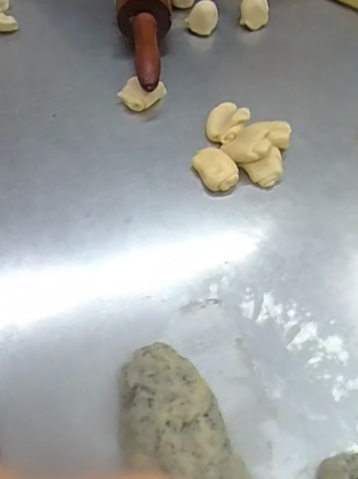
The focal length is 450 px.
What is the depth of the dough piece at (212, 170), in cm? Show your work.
Edges: (202, 148), (228, 190)
True span ≈ 4.7 cm
Apparent span = √((228 - 202)² + (190 - 148)²) = 49 px
Distance from the camera = focal length × true span / apparent span = 450 × 4.7 / 49 = 43.2 cm
